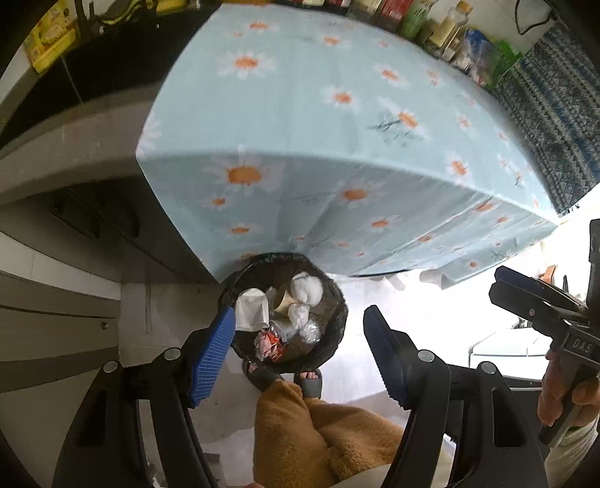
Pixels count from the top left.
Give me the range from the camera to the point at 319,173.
17.6 centimetres
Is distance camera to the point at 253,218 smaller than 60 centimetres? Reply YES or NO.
YES
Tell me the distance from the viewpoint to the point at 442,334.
111.0 centimetres
